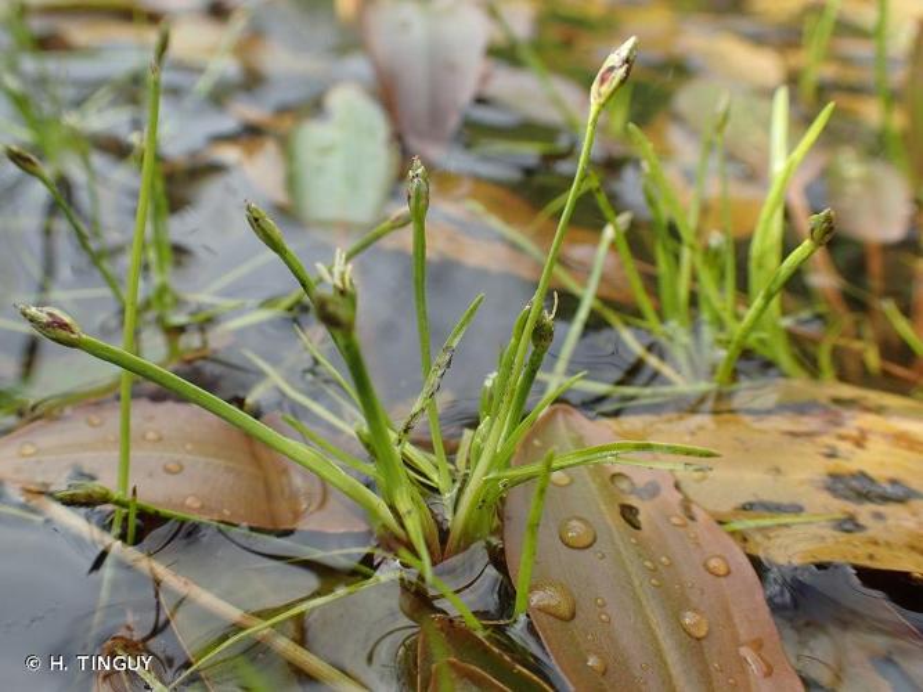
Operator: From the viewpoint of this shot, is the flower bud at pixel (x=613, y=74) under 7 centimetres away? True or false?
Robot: false
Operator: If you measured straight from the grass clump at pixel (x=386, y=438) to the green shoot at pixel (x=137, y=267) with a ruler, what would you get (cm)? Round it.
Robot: 4 centimetres
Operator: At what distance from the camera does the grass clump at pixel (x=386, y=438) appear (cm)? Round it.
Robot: 12 centimetres
